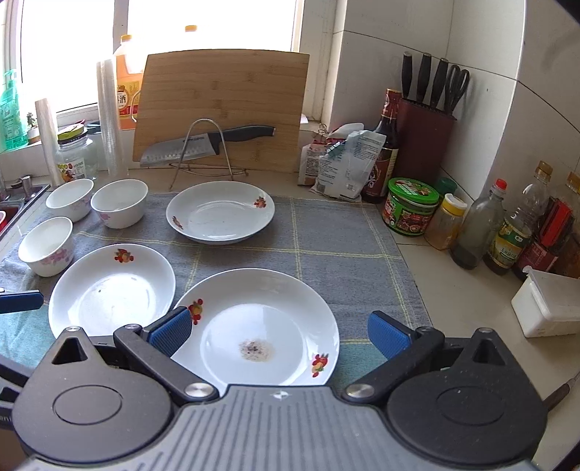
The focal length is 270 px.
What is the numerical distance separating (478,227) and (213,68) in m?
0.580

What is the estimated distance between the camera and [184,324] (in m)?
0.118

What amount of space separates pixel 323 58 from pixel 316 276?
53.6 centimetres

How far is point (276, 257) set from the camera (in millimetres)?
407

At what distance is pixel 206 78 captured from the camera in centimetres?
47.0

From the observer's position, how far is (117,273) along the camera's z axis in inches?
13.05

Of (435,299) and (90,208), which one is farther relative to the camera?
(90,208)

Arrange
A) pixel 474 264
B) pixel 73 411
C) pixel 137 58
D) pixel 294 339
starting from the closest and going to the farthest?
1. pixel 73 411
2. pixel 294 339
3. pixel 474 264
4. pixel 137 58

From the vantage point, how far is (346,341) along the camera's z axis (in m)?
0.304

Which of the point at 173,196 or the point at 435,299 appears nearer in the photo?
the point at 435,299

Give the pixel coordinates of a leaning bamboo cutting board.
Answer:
(224, 103)

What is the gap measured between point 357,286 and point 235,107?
0.398 meters

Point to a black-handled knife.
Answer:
[206,141]

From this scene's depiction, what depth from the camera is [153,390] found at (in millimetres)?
50

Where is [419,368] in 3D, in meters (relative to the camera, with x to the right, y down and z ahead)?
(0.039, 0.039, 0.068)

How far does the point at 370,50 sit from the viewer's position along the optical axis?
475mm

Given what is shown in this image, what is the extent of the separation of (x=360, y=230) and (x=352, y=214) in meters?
0.051

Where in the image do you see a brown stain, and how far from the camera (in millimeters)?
(256, 350), 277 millimeters

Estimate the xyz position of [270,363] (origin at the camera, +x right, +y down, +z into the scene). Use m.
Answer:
(-0.020, 0.135, 0.266)

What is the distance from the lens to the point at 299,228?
0.470 m
